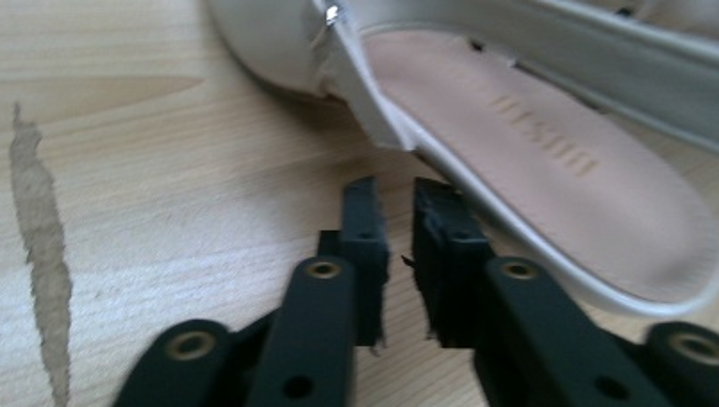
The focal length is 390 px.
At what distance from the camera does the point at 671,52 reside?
6.6 cm

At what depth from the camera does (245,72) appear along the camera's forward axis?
0.143m

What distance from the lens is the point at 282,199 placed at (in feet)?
0.423

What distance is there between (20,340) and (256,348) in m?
0.070

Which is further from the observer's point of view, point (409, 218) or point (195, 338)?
point (409, 218)

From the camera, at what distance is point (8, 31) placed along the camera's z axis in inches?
4.71

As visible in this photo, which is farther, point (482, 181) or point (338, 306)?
point (482, 181)

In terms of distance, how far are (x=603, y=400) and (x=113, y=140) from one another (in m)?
0.134

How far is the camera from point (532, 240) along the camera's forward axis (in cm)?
8.0

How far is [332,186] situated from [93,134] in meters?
0.076

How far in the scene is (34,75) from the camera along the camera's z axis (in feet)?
0.384

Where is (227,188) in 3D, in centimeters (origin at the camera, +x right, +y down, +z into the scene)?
(-4.2, -0.5, 12.4)

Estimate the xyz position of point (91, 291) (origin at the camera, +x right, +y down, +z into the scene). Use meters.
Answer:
(-0.071, 0.023, 0.101)

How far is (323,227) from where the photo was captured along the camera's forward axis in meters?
0.130

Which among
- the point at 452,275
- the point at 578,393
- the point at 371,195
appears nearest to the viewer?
the point at 578,393

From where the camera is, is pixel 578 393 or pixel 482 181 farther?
pixel 482 181

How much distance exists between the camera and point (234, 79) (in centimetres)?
14.0

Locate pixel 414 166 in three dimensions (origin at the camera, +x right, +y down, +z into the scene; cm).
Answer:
(2.2, -1.4, 15.3)

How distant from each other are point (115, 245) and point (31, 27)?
0.258 ft

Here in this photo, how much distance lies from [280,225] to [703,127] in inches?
4.15

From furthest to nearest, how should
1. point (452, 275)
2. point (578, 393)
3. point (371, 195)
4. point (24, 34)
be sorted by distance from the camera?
point (24, 34) > point (371, 195) > point (452, 275) > point (578, 393)

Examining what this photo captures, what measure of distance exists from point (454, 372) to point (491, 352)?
0.201 ft

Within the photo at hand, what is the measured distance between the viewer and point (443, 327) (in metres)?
0.081
